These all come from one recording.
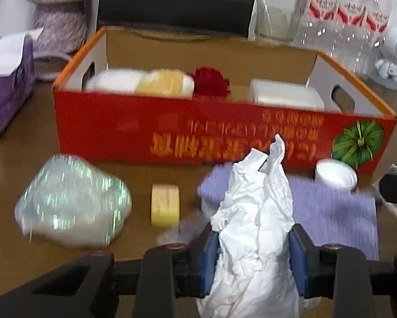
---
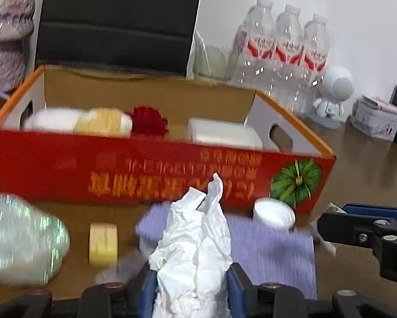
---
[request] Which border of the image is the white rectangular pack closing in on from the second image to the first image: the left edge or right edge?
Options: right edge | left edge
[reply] right edge
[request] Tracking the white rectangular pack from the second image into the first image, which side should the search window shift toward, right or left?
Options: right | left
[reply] right
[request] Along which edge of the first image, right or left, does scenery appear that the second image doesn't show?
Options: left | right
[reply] left
